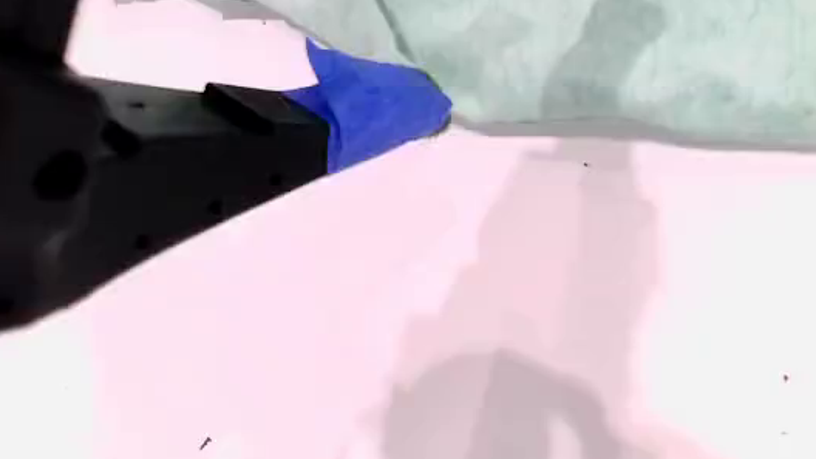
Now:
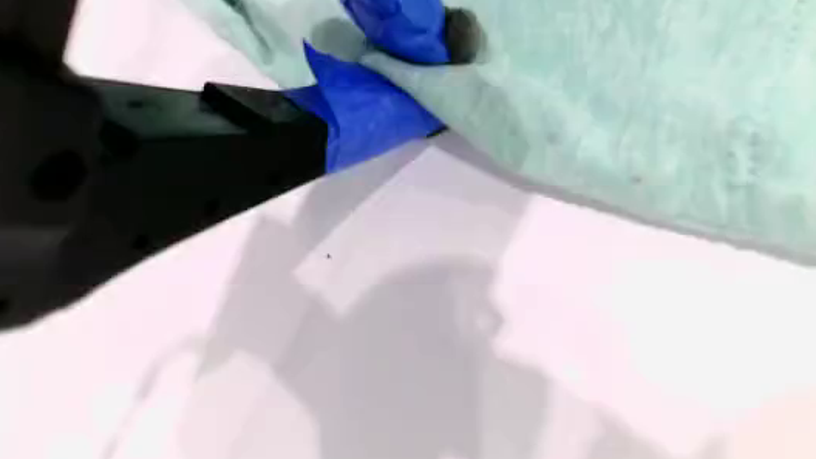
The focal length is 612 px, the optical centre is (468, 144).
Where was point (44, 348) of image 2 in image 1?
[294, 384]
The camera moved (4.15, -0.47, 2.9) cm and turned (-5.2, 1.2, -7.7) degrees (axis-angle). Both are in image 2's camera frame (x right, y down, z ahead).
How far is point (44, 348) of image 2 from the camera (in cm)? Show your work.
Same point in image 1: (294, 384)
Lens distortion: small
Without the rotation = (294, 384) rotated by (5.2, -1.2, 7.7) degrees = (259, 298)
Shift in x = 259 - 44 = 215 px
Pixels from centre = 259 - 468 = -209 px
Depth = (focal length * move right - pixels from centre * move ahead) / shift = (612 * 4.15 - (-209) * 2.9) / 215 = (2539.8 - (-606.1)) / 215 = 3145.9 / 215 = 14.6 cm
